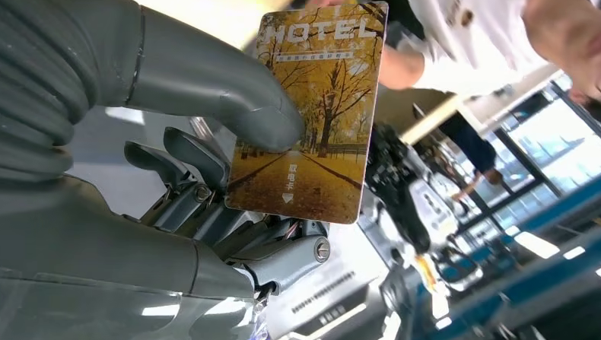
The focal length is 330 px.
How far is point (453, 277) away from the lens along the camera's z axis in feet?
6.195

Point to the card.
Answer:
[312,113]

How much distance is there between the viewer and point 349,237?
7442 millimetres

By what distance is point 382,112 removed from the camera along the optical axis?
117.85 inches

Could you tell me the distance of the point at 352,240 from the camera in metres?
7.413
